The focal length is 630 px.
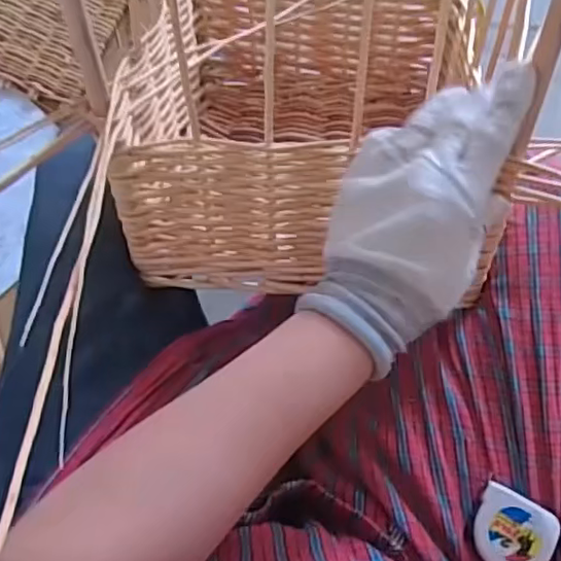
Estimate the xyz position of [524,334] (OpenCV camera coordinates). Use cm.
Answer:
(18.0, 3.9, 45.7)

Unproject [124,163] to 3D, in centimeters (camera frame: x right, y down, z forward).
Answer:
(-10.7, -8.1, 43.0)

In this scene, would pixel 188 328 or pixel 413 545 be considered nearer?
pixel 413 545

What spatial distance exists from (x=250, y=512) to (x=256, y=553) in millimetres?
36

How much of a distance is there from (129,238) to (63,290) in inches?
2.46

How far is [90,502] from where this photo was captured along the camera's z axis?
30.3 centimetres

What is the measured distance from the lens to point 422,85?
664mm

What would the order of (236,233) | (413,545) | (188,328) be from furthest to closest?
(188,328)
(236,233)
(413,545)

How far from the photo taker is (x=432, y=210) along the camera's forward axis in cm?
33.6

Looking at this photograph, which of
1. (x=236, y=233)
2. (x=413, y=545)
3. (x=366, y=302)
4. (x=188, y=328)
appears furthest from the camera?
(x=188, y=328)

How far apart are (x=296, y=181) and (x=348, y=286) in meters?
0.11

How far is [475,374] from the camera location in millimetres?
465

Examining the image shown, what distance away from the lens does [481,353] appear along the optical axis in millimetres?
469

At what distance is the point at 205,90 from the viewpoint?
670 mm

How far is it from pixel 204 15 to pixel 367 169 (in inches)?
14.59

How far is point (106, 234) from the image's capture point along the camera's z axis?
0.47 meters

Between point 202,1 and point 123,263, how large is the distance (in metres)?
0.31

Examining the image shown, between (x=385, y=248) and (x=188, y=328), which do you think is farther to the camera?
(x=188, y=328)

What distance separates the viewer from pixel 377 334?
342 mm

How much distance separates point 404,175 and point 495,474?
0.777 ft

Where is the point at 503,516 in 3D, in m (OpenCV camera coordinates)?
(0.150, 0.158, 0.420)

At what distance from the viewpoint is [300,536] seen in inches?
16.22

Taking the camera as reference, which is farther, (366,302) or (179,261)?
(179,261)
